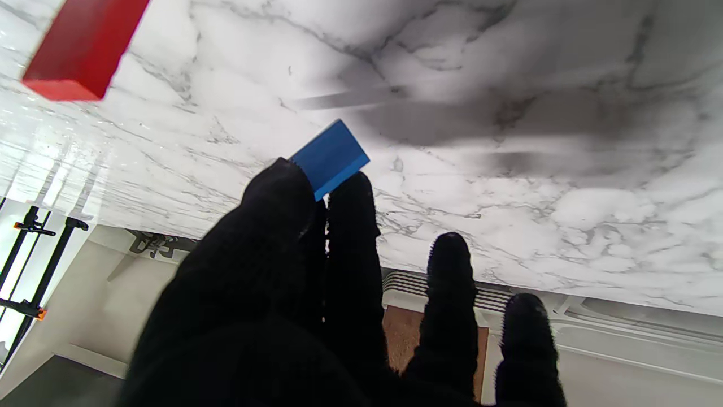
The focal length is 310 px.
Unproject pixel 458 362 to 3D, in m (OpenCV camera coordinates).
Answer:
(0.041, 0.057, 0.120)

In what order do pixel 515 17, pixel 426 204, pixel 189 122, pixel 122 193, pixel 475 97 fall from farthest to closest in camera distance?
pixel 122 193 > pixel 426 204 > pixel 189 122 > pixel 475 97 > pixel 515 17

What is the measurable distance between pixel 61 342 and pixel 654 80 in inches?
43.53

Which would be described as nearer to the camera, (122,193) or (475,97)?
(475,97)

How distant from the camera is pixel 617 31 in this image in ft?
0.243

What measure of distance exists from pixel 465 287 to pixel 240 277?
0.330ft

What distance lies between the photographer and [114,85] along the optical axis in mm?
146

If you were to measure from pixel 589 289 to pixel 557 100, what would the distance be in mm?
349

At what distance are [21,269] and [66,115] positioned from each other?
2.952 meters

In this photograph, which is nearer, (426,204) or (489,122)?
(489,122)

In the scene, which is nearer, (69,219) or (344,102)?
(344,102)

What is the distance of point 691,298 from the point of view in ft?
0.986

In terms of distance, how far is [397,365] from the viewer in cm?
54.2

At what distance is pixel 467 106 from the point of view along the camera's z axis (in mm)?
110

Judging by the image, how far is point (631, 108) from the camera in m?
0.096

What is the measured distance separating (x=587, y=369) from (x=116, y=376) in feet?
3.066

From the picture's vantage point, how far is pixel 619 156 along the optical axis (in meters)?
0.119

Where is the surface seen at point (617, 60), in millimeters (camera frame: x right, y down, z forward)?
(70, -41, 81)

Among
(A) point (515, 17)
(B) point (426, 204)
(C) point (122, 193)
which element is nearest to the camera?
(A) point (515, 17)

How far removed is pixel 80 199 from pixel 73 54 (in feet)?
1.845

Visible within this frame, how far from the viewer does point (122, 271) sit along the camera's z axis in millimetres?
819

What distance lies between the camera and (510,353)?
0.401 feet

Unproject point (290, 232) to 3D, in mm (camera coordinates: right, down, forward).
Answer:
(-16, 4, 77)
